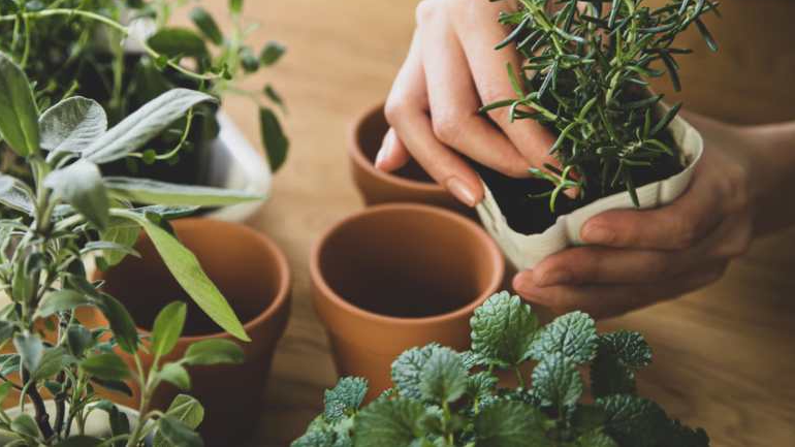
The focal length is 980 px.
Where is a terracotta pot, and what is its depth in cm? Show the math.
Position in the image: (245, 294)
Edge pixels: (191, 218), (241, 437)
Span in the image = sqrt((241 - 191)^2 + (437 - 218)^2) = 225 px
Actual span: about 10.3 cm
Distance = focal length * actual span / span in the image = 980 * 10.3 / 225 = 44.9 cm
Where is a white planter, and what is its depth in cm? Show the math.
Position in the image: (574, 220)
Edge pixels: (502, 247), (700, 156)
Span in the image = sqrt((700 - 502)^2 + (247 - 156)^2) = 218 px
Actual span: about 9.6 cm
Distance = focal length * actual span / span in the image = 980 * 9.6 / 218 = 43.2 cm
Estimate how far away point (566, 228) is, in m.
0.43
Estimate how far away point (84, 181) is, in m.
0.28
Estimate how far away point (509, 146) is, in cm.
44.1
